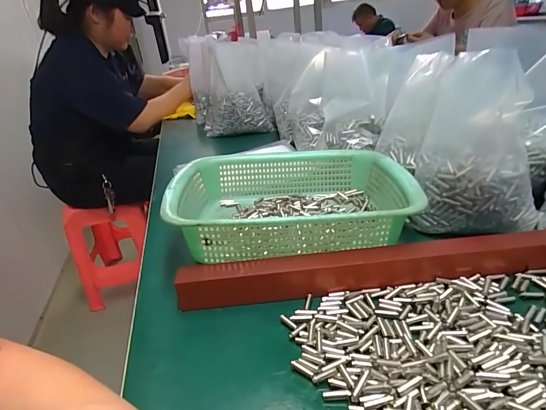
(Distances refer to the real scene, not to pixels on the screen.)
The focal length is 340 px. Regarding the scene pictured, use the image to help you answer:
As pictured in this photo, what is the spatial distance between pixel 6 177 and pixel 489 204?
4.814ft

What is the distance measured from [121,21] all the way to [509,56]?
109.3 cm

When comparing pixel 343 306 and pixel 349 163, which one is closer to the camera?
pixel 343 306

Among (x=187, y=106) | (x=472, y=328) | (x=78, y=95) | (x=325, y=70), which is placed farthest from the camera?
(x=187, y=106)

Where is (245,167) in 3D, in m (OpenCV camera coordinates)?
(-0.043, -0.059, 0.542)

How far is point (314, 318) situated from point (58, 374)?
0.21 m

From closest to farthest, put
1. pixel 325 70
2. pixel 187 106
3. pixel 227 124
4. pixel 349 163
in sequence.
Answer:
pixel 349 163 < pixel 325 70 < pixel 227 124 < pixel 187 106

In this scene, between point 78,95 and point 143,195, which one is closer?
point 78,95

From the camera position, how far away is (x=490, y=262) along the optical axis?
353 mm

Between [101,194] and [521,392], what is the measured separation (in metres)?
1.31

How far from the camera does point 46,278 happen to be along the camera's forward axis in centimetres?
141.5

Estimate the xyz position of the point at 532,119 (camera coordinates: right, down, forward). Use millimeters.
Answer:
(356, -118, 467)

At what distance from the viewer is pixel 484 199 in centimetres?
38.4

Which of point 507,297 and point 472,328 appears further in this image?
point 507,297

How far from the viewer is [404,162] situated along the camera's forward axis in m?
0.50

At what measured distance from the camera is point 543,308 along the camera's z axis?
12.41 inches

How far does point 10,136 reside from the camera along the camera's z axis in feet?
3.81

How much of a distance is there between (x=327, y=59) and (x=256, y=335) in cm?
51.4

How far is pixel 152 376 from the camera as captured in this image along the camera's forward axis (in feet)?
1.00

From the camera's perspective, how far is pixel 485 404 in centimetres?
23.6

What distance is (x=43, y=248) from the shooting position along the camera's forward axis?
1.38 meters

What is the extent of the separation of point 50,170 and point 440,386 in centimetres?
135.4

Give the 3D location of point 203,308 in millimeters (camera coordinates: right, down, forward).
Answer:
(-73, 108, 358)
